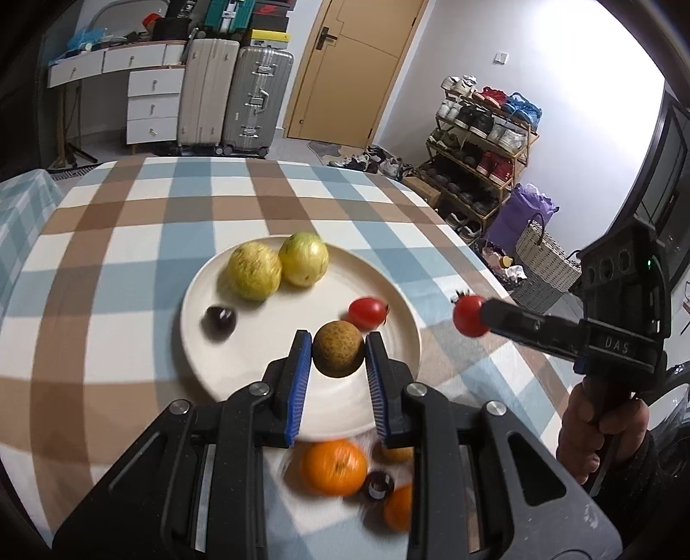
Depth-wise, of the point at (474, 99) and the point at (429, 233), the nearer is the point at (429, 233).
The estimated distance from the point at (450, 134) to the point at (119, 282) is 2.63 m.
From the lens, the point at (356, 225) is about 0.51 m away.
